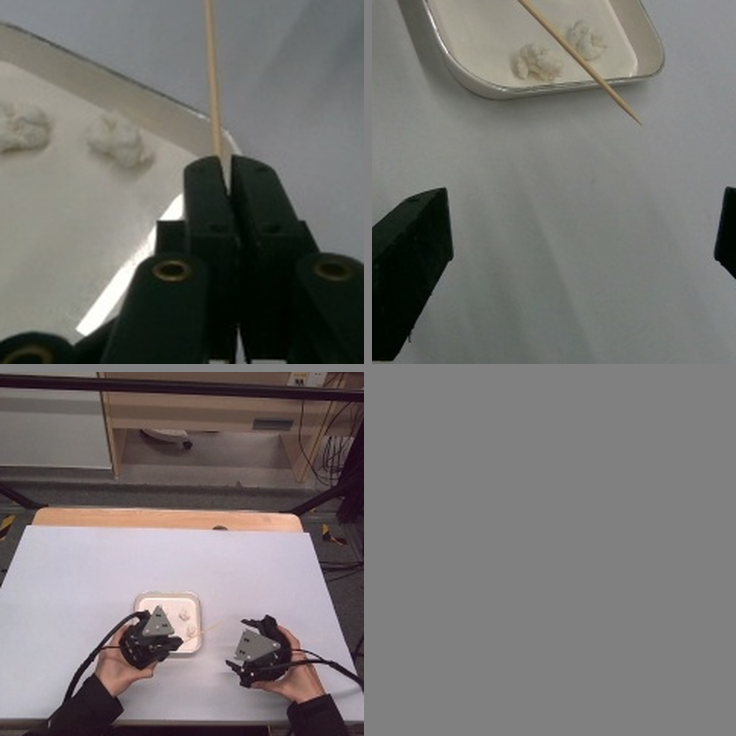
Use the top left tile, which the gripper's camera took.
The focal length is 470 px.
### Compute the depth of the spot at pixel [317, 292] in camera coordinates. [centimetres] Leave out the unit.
6.6

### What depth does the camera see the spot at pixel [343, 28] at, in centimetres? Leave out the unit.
22.0

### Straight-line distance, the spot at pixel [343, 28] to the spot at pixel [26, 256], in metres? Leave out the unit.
0.174

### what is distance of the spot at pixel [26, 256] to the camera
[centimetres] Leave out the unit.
16.6

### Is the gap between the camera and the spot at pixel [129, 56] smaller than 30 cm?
Yep

